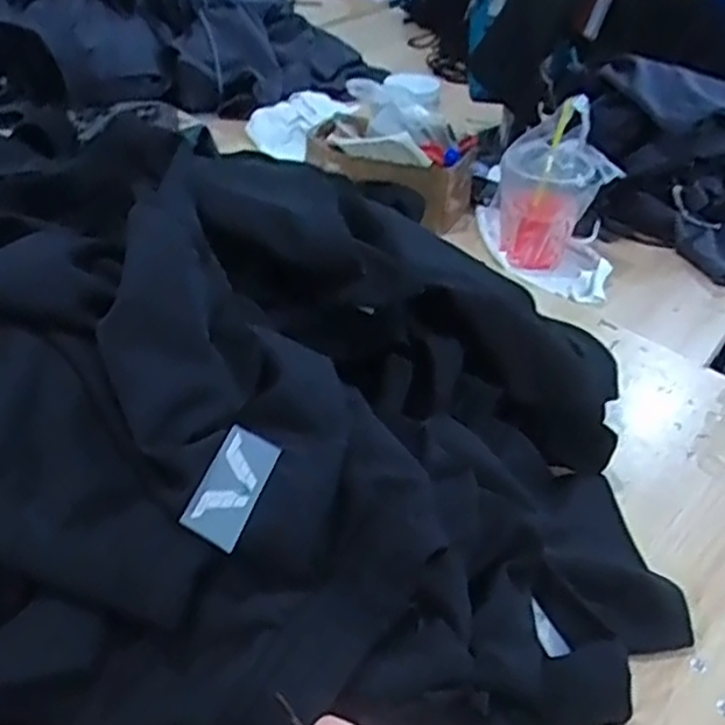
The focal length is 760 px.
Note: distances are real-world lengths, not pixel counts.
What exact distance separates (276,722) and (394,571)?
0.089 m

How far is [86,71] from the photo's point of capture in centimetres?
119.4

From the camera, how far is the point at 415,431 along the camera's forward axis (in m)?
0.493

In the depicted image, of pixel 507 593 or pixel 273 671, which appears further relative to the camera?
pixel 507 593

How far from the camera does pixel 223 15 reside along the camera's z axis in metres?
1.329

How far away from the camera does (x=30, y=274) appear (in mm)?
367

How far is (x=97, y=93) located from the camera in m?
1.215

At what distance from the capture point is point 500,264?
1.016 metres

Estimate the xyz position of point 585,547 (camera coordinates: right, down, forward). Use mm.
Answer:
(167, 138, 572)

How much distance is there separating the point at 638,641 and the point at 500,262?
0.584 meters

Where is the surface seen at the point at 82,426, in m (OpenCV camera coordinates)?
(-0.127, 0.029, 0.345)

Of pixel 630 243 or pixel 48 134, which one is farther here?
pixel 630 243

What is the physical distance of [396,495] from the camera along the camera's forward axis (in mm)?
383

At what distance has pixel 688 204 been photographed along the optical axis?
1053 mm

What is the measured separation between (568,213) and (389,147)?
0.798ft

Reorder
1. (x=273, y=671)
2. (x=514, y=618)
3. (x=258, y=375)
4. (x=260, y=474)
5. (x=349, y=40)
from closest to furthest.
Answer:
(x=273, y=671), (x=260, y=474), (x=258, y=375), (x=514, y=618), (x=349, y=40)

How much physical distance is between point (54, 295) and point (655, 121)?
0.912 meters

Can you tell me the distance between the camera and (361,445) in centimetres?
39.7

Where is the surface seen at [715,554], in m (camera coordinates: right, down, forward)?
(0.280, 0.152, 0.606)

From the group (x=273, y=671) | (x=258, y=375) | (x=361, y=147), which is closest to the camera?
(x=273, y=671)

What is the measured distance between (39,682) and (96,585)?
41 millimetres

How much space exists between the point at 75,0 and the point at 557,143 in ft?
2.593

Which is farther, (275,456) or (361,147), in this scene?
(361,147)
